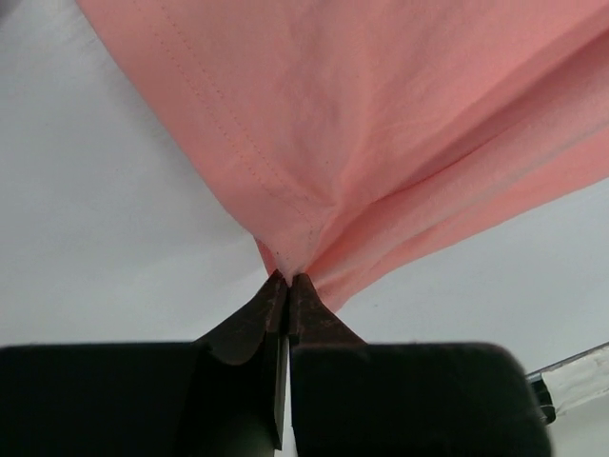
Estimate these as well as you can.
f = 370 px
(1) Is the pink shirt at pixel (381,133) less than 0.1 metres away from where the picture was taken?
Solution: no
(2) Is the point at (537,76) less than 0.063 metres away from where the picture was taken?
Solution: no
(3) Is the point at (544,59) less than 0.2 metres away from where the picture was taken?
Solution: yes
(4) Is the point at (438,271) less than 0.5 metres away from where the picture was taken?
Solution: yes
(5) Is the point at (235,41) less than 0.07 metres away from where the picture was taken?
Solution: no
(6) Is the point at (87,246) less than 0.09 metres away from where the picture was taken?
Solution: no
